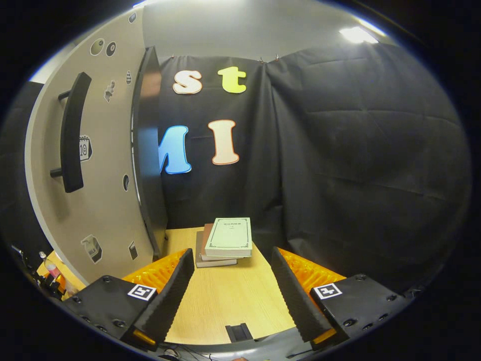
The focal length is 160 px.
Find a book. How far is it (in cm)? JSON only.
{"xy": [229, 243], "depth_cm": 47.9}
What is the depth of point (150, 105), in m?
0.434
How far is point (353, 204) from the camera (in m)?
0.504
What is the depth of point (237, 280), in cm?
40.6
